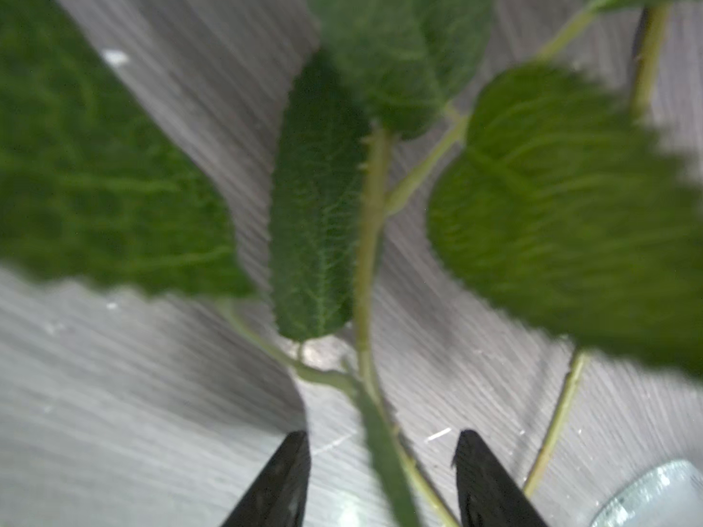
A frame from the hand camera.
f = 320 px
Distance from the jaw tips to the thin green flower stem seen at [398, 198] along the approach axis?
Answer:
approximately 0.015 meters
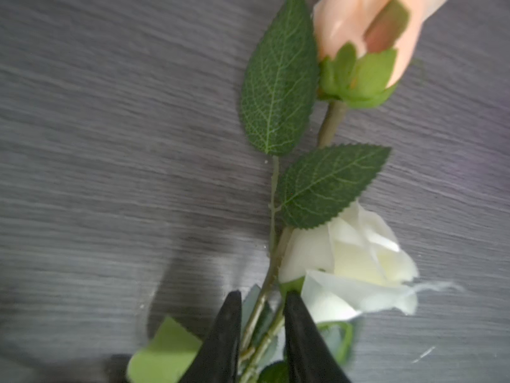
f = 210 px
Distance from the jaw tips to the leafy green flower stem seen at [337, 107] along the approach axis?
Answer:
approximately 0.035 meters
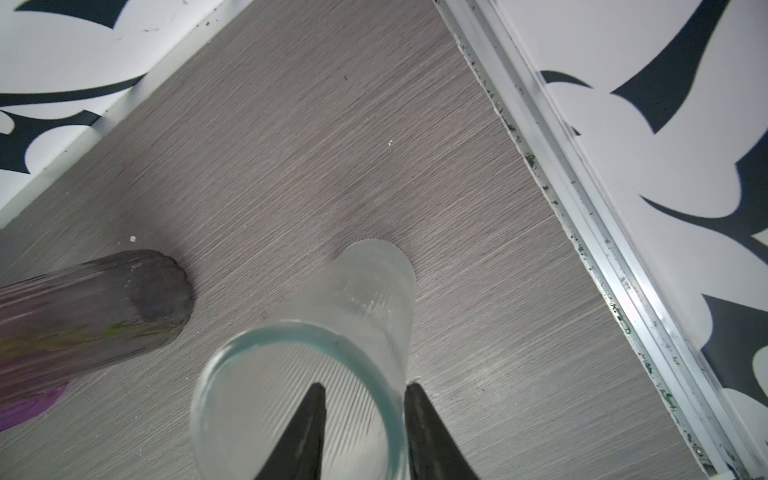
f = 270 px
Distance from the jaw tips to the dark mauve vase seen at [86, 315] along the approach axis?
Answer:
approximately 0.104 meters
